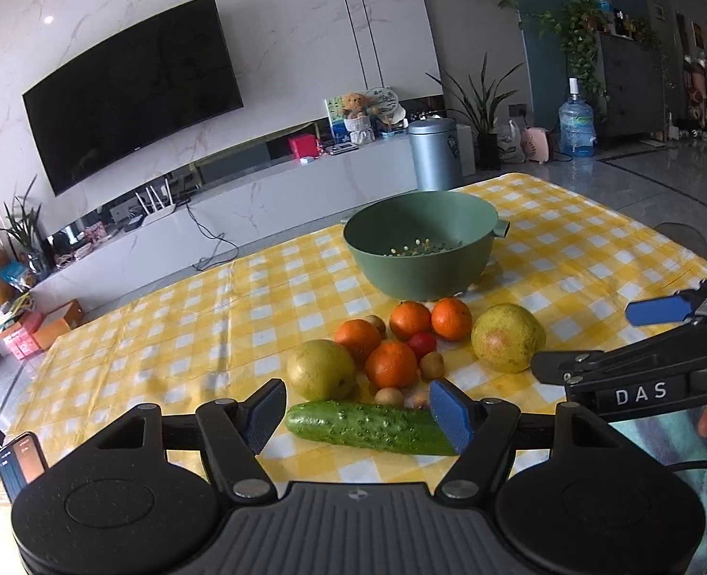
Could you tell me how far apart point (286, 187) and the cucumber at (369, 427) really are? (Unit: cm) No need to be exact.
approximately 166cm
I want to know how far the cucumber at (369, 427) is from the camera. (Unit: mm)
approximately 257mm
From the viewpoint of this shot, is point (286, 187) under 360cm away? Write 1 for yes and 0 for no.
1
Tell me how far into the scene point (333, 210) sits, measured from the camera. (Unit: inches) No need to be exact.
approximately 74in
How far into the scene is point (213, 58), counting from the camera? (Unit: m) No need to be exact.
approximately 1.44m
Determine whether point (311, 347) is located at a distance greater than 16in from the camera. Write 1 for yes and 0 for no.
0
